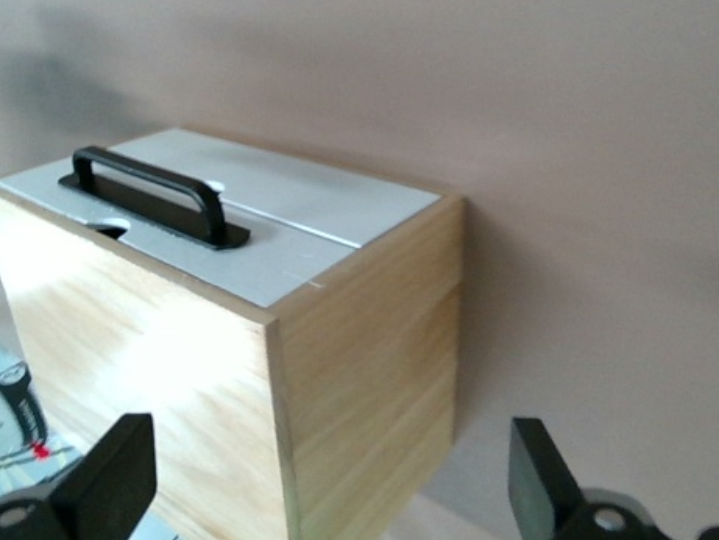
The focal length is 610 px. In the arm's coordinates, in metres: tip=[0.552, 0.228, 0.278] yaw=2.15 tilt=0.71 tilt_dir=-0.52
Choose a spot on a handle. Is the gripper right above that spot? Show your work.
Handle: at (203, 223)
Spot straight below the gripper: (626, 160)
Error right in the picture: about -0.221 m
Error up in the picture: about -0.046 m
Picture right, in the arm's axes = (cos(yaw), sin(yaw)) = (cos(2.15), sin(2.15)) = (-0.547, 0.837)
Picture up, in the arm's axes = (-sin(yaw), cos(yaw)) = (-0.837, -0.547)
Move = error right * picture right + error up * picture up = -0.221 * (-0.547, 0.837) + (-0.046) * (-0.837, -0.547) = (0.159, -0.160) m
Goal = tip + move = (0.552, 0.228) + (0.159, -0.160) = (0.711, 0.068) m
Distance to move = sqrt(0.159^2 + (-0.160)^2) = 0.226 m
Lined up (within 0.02 m)? 0.226 >= 0.02, so no
